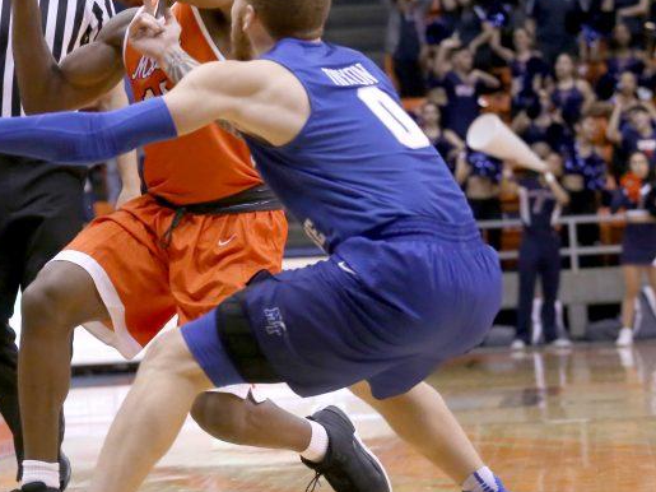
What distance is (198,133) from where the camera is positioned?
4.66 meters

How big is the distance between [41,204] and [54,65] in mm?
539

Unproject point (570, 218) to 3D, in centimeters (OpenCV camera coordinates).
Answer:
(232, -26, 1521)

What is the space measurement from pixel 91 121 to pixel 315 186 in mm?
618

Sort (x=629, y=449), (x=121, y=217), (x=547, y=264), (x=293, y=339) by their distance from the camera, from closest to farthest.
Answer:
(x=293, y=339)
(x=121, y=217)
(x=629, y=449)
(x=547, y=264)

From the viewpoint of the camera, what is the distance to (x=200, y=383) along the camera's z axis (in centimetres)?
397

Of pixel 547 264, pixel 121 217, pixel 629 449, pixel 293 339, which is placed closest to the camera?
pixel 293 339

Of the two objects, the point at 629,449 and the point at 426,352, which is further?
the point at 629,449

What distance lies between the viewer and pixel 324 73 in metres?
4.04

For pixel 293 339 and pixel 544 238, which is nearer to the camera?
pixel 293 339

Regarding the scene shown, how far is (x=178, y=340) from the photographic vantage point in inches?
156

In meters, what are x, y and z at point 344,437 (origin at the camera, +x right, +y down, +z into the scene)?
(0.05, 0.59, 4.88)

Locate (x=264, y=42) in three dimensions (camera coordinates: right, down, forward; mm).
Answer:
(-170, -541, 4185)

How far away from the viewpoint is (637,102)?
15.7 metres

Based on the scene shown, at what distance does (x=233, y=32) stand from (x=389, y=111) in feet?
1.59

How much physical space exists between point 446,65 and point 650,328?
11.8ft

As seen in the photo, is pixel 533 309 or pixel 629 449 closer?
pixel 629 449

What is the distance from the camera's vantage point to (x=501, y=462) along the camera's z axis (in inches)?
245

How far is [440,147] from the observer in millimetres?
15694

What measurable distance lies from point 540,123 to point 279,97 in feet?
38.9

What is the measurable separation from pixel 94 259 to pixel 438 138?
1126cm

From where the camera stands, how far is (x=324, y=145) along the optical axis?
3980mm

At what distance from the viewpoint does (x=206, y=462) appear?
22.1 feet
